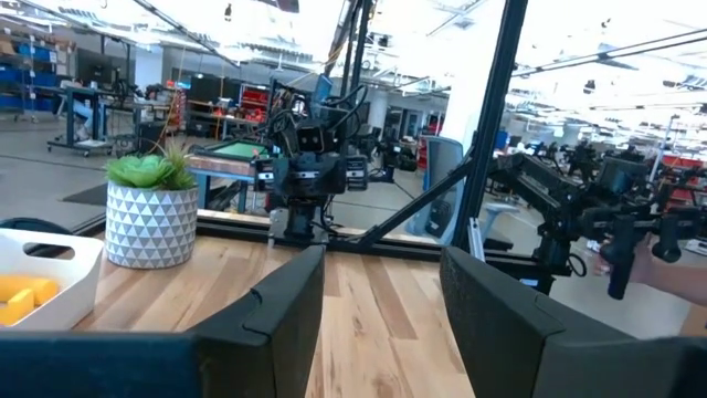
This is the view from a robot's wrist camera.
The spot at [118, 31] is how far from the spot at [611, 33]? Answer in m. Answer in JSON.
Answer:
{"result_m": 6.27}
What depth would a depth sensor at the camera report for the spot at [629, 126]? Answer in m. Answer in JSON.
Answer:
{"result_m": 4.63}
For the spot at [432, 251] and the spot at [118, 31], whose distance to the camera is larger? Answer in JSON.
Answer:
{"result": "spot at [118, 31]"}
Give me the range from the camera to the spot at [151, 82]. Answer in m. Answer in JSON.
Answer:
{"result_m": 4.72}
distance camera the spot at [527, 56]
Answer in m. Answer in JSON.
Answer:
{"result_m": 4.61}
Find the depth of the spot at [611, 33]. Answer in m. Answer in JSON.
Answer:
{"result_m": 4.37}
